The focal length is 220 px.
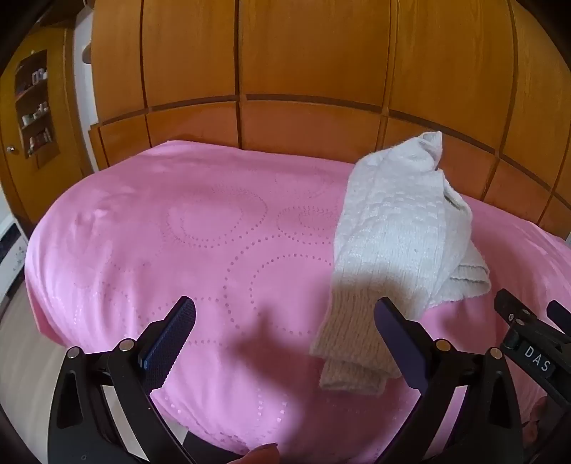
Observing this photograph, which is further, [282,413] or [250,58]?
[250,58]

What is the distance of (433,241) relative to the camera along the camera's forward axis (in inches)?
8.20

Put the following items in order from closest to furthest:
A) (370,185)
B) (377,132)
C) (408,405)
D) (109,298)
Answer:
(408,405) < (109,298) < (370,185) < (377,132)

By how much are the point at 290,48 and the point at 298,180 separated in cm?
35.3

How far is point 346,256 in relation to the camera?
0.228 m

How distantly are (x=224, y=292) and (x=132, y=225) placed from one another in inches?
8.57

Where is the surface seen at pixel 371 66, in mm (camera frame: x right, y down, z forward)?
(213, -420, 387)

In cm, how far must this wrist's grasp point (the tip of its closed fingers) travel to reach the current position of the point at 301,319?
9.0

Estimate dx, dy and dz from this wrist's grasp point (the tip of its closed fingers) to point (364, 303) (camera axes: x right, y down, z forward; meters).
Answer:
(0.072, 0.023, 0.053)

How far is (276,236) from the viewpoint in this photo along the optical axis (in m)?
0.296

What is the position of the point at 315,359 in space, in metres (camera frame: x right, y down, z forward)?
(0.028, 0.108, 0.178)

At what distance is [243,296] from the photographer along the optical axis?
22.5 cm

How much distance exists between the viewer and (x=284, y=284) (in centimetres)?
24.0

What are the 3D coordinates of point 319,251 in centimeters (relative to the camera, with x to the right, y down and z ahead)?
(4.4, 1.5, 27.6)

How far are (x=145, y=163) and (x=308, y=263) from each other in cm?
51.6

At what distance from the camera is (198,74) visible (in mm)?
464

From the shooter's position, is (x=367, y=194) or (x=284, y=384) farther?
(x=367, y=194)

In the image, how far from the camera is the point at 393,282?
0.617ft

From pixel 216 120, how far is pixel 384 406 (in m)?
0.719

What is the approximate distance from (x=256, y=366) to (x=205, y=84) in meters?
0.667

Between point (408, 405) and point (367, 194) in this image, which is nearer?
point (408, 405)

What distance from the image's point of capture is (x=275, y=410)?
0.143 m

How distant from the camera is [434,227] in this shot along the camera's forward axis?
226 millimetres

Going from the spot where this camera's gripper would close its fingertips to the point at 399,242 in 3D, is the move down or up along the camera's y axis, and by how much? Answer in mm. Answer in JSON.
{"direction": "up", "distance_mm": 31}

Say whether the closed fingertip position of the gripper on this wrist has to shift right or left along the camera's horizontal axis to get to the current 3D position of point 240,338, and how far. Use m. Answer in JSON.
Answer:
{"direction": "left", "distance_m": 0.041}

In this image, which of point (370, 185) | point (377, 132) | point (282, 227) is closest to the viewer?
point (282, 227)

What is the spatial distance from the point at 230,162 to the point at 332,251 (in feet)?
1.187
